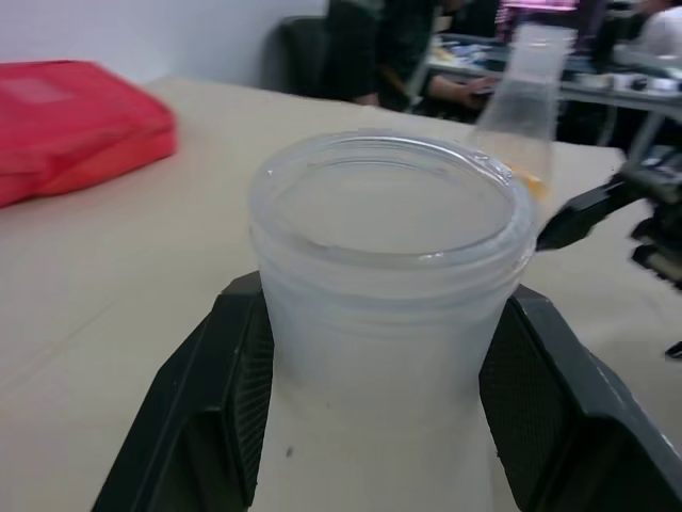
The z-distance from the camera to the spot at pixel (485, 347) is 7.4 cm.
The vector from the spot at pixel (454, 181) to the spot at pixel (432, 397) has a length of 4.1 cm.
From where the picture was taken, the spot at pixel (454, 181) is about 8.1 cm away.
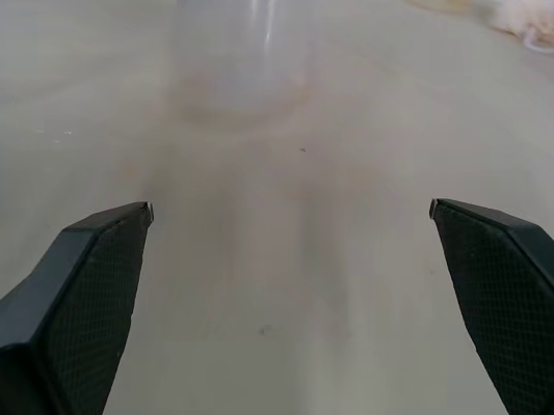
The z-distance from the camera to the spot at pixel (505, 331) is 7.3 cm.
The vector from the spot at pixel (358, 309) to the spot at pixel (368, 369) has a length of 2.6 cm.
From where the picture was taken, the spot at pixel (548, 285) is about 6.4 cm away.
